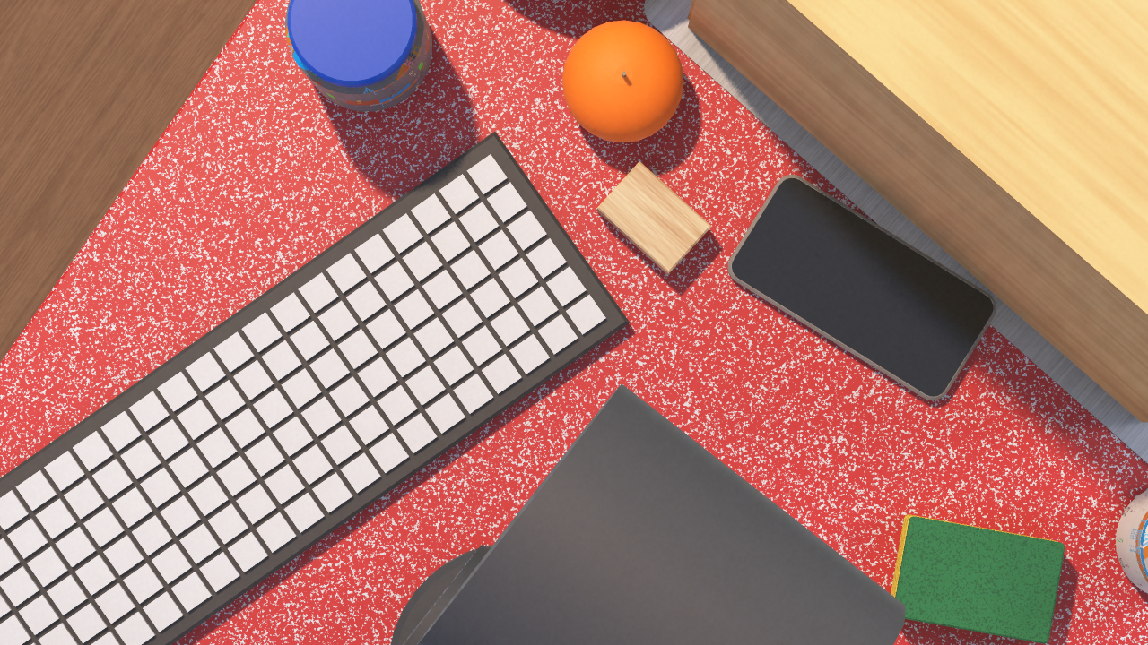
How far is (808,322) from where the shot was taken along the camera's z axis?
161.6cm

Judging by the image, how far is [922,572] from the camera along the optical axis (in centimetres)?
159.1

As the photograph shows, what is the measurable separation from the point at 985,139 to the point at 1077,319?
19.6cm

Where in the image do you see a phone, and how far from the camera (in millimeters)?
(862, 287), 1616 millimeters

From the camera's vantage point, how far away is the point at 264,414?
1607 millimetres

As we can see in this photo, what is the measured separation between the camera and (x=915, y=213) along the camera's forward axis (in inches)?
62.44

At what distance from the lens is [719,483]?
87.3cm

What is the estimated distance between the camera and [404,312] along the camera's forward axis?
5.277 ft

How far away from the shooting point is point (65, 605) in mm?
1604

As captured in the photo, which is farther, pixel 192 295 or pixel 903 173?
pixel 192 295

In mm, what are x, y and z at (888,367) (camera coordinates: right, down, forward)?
(174, 25, 1615)

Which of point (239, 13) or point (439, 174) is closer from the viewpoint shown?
point (439, 174)

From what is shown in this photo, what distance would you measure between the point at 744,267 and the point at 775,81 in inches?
4.62

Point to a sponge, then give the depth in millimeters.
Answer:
(978, 578), 1591 millimeters

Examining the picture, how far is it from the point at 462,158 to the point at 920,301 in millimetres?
266

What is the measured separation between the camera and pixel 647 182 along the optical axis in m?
1.602

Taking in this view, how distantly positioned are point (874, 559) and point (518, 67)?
33.9 centimetres

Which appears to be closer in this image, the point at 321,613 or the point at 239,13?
the point at 321,613

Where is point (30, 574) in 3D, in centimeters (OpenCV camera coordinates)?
(-30.0, 13.9, 160.8)
